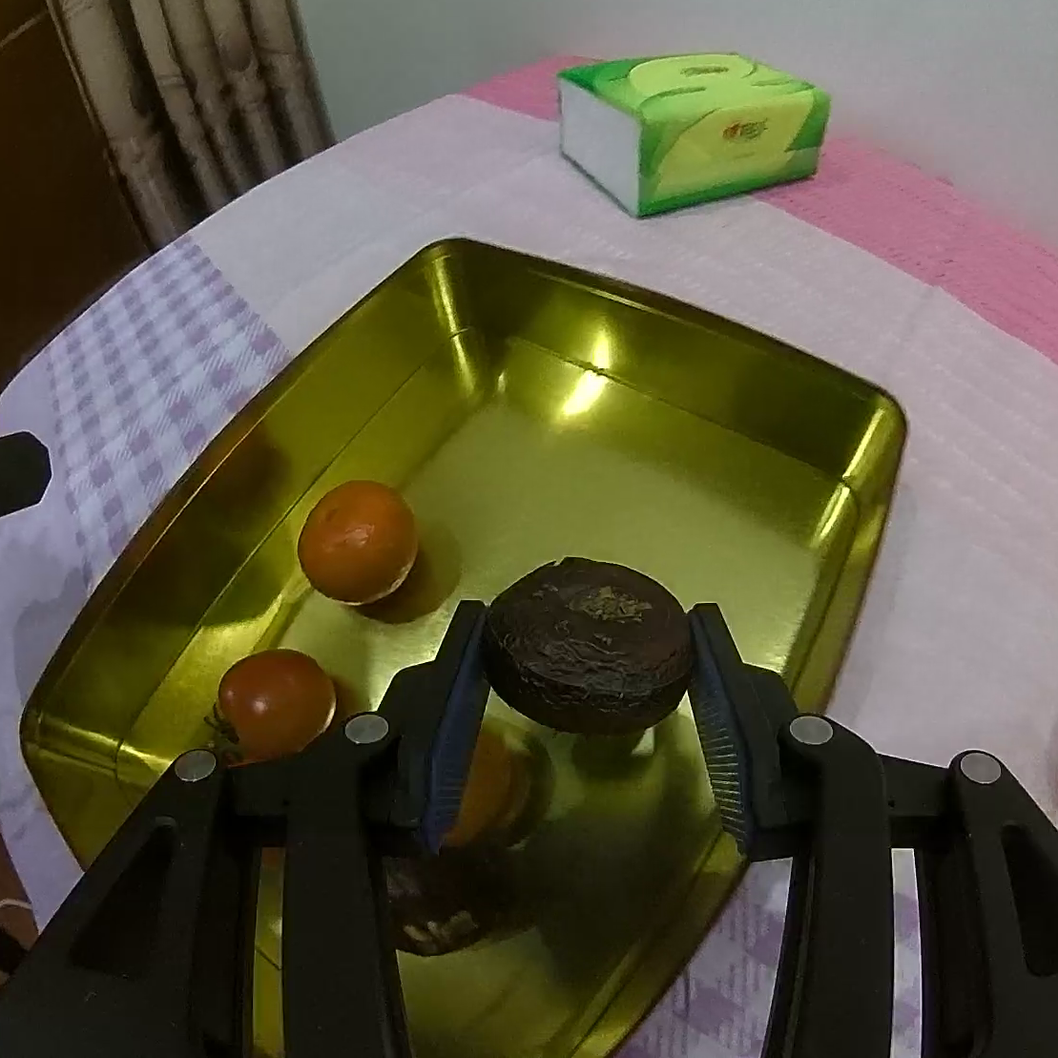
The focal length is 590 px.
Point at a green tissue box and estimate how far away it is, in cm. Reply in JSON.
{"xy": [694, 130], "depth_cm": 25.6}
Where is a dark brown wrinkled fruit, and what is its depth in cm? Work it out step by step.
Pixel: (589, 659)
Edges: (485, 642), (693, 652)
Apparent span = sqrt((693 - 485)^2 + (652 - 642)^2) = 208 px
Real span: about 3.8 cm
Distance = focal length * real span / apparent span = 590 * 3.8 / 208 = 10.8 cm
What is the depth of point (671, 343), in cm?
18.9
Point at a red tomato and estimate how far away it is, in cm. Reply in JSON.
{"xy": [276, 702], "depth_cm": 13.2}
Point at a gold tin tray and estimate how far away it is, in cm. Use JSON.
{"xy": [660, 383], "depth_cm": 20.7}
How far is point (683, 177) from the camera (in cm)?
27.8
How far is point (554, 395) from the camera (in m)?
0.218
